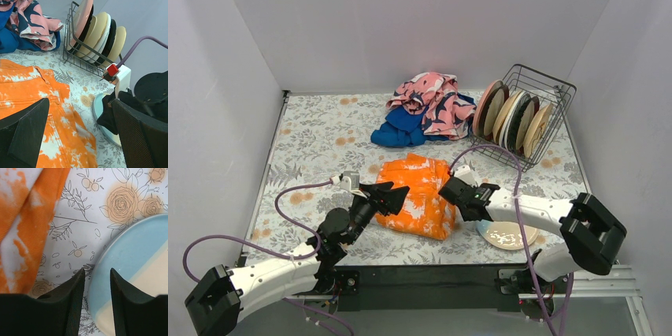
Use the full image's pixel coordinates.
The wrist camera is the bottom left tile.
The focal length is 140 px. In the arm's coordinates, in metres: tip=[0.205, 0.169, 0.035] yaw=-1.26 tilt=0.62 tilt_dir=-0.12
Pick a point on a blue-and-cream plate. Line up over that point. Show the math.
Blue-and-cream plate: pixel (154, 273)
Where the gripper would land: (91, 262)
Offset right in the picture ≈ 0.093 m
Offset up in the picture ≈ -0.025 m
Picture right, in the arm's axes = (cos(yaw), sin(yaw)) = (cos(-1.26), sin(-1.26)) = (0.306, -0.952)
Picture up, in the arm's axes = (-sin(yaw), cos(yaw)) = (0.952, 0.306)
Move = offset right × picture right + offset up × picture up = 0.093 × (0.306, -0.952) + (-0.025) × (0.952, 0.306) = (0.005, -0.096) m
Goal = tip + move = (0.205, 0.169) + (0.005, -0.096) = (0.210, 0.073) m
Length of the move = √(0.005² + (-0.096)²) = 0.096 m
Lined up to begin with (within 0.02 m)? 0.096 ≥ 0.02, so no
